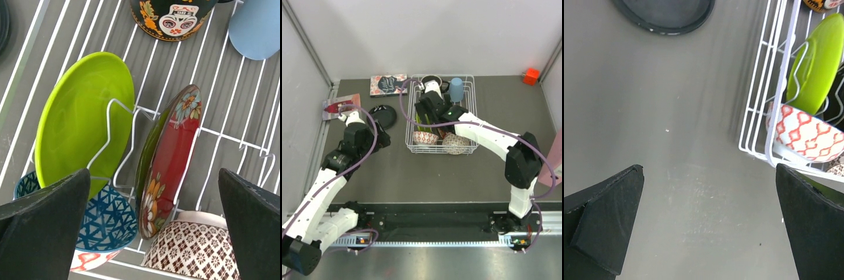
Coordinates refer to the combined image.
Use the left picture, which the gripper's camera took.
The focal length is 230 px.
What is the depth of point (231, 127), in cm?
32.4
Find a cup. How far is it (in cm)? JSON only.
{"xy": [270, 23], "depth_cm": 26.6}
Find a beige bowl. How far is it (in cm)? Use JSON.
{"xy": [192, 251], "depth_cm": 20.1}
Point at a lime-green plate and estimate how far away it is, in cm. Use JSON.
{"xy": [78, 116], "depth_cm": 19.7}
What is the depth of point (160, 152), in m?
0.201
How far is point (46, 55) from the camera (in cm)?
29.0
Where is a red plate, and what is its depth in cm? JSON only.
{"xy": [171, 157], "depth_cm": 23.5}
